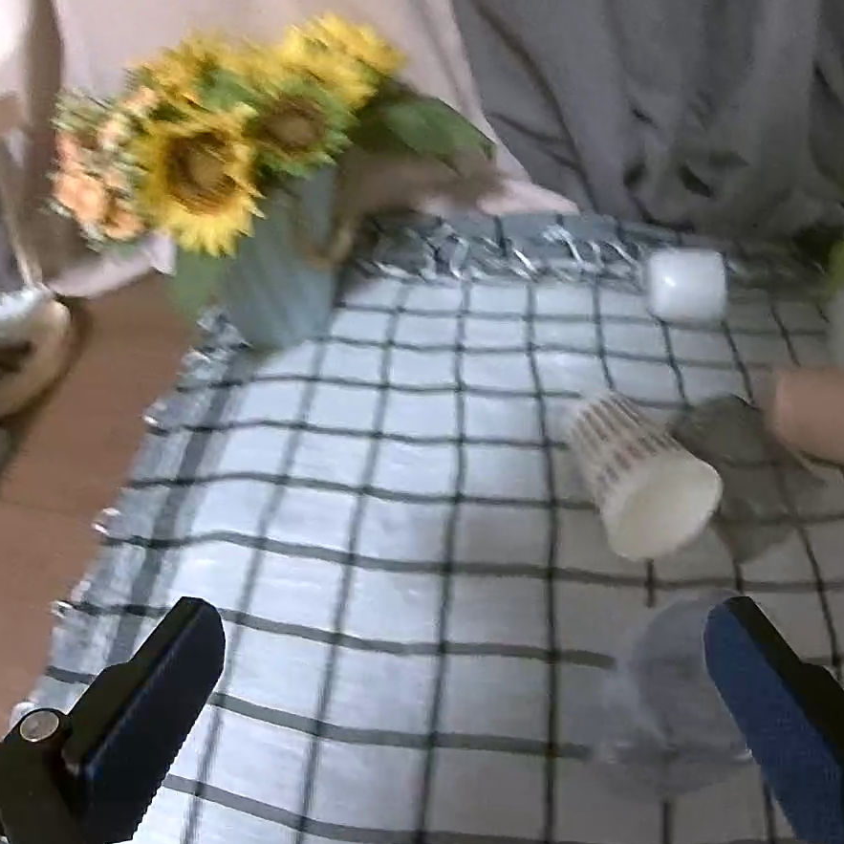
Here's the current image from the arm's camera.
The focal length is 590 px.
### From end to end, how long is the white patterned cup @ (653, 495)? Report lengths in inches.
About 4.2 inches

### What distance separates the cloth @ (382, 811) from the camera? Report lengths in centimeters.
About 24.5 centimeters

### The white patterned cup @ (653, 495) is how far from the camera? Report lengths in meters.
About 0.310 meters

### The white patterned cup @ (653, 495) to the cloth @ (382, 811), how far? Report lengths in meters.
About 0.219 meters

